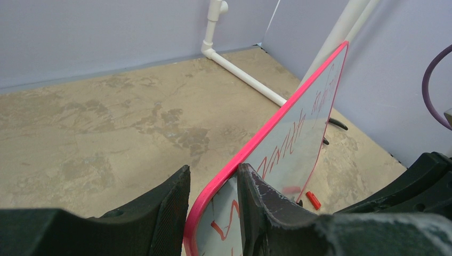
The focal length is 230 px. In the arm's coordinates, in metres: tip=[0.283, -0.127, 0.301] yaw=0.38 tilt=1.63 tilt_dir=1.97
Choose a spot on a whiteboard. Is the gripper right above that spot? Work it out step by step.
Whiteboard: at (281, 150)
Going straight down, the gripper lands at: (217, 167)
Gap right in the picture ≈ 0.074 m
Gap up in the picture ≈ 0.062 m
Picture right, in the arm's axes = (cos(yaw), sin(yaw)) = (cos(0.38), sin(0.38)) = (0.929, 0.371)
Picture up, in the arm's axes = (-sin(yaw), cos(yaw)) = (-0.371, 0.929)
Move = gap right × picture right + gap up × picture up = 0.074 × (0.929, 0.371) + 0.062 × (-0.371, 0.929) = (0.046, 0.085) m
Target = tip + move = (0.283, -0.127) + (0.046, 0.085) = (0.329, -0.042) m
Distance to move = √(0.046² + 0.085²) = 0.097 m
Lined up (within 0.02 m)? 0.097 ≥ 0.02, so no
